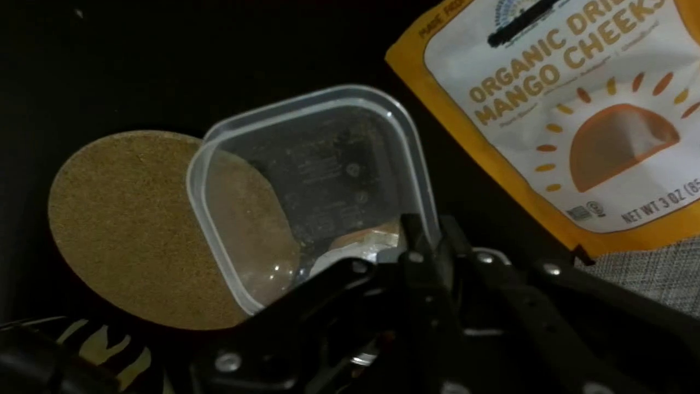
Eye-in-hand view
[request] Which is nearer to the camera, would you say: the spot at pixel (x=573, y=279) or the spot at pixel (x=514, y=180)? Use a full sentence.
[reply] Of the spot at pixel (x=514, y=180) and the spot at pixel (x=573, y=279), the one nearer the lens is the spot at pixel (x=573, y=279).
[request] Is the spot at pixel (x=585, y=289) at less than 2 inches from the camera? True or false?
[reply] false
[request] distance camera the spot at pixel (x=185, y=28)
Use a full sentence.
[reply] The camera sees the spot at pixel (x=185, y=28) at a depth of 8.9 inches.
